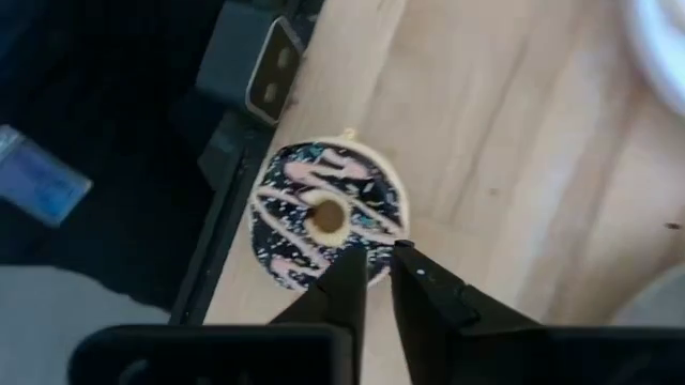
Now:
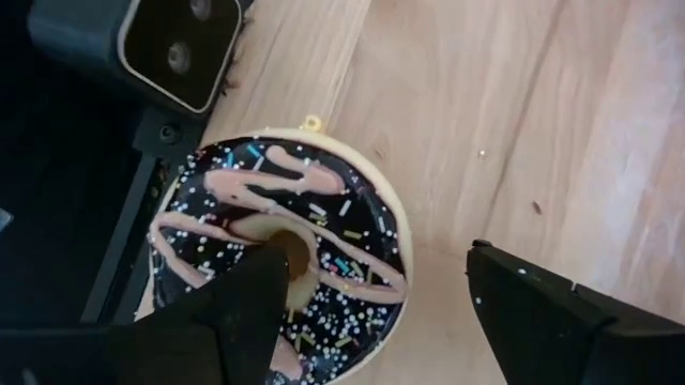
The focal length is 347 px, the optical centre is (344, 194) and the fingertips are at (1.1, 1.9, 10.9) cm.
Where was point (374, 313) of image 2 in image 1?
[384, 250]
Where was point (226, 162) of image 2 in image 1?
[298, 157]
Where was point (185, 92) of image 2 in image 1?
[271, 112]
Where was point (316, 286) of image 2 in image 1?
[348, 233]
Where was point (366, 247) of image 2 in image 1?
[380, 211]
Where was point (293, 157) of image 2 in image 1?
[339, 156]
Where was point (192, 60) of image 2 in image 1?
[276, 92]
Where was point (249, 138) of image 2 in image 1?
[312, 143]
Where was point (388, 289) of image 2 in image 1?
[392, 236]
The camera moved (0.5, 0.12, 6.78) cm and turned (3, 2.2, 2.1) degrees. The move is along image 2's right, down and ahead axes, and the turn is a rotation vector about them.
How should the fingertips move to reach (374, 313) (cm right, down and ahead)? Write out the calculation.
In image 1: (384, 250)
Lens distortion: small
Without the rotation = (384, 250) rotated by (-3, -2.2, -2.1) degrees = (373, 267)
Disparity in y = 267 - 313 = -46 px
Pixels from centre = 267 - 194 = 73 px
Depth = (focal length × move down - pixels from centre × move ahead) / disparity = (347 × 0.12 - 73 × 6.78) / (-46) = (41.64 - 494.94) / (-46) = -453.3 / (-46) = 9.9 cm
Right of the camera = (x - centre x) × depth / focal length = (374 - 344) × 9.9 / 347 = 0.9 cm
Down from the camera = (y - centre y) × depth / focal length = (313 - 194) × 9.9 / 347 = 3.4 cm
Offset = (right, down, depth) - fingertips = (0.9, 3.4, 9.9) - (1.1, 1.9, 10.9) = (-0.2, 1.5, -1.0) cm
Between the fingers? maybe
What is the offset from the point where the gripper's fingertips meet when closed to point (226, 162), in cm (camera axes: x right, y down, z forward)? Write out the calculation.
In image 1: (298, 157)
Lens distortion: small
Without the rotation = (298, 157) rotated by (-3, -2.2, -2.1) degrees = (284, 177)
Disparity in x = 284 - 226 = 58 px
Pixels from centre = 284 - 344 = -60 px
Depth = (focal length × move right - pixels from centre × move ahead) / disparity = (347 × 0.5 - (-60) × 6.78) / 58 = (173.5 - (-406.8)) / 58 = 580.3 / 58 = 10.0 cm
Right of the camera = (x - centre x) × depth / focal length = (226 - 344) × 10.0 / 347 = -3.4 cm
Down from the camera = (y - centre y) × depth / focal length = (162 - 194) × 10.0 / 347 = -0.9 cm
Offset = (right, down, depth) - fingertips = (-3.4, -0.9, 10.0) - (1.1, 1.9, 10.9) = (-4.5, -2.8, -0.9) cm
Between the fingers? no
